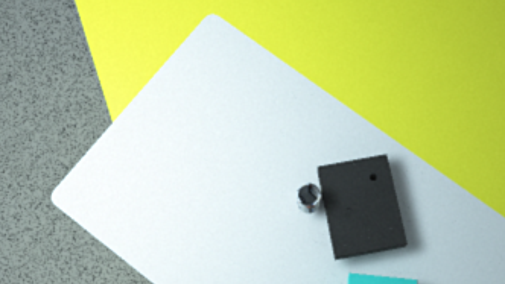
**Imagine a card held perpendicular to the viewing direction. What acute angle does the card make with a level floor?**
17°

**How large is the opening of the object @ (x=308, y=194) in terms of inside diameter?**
1 inch

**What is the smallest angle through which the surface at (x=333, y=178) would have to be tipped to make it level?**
0°

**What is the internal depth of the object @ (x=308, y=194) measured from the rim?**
2 inches

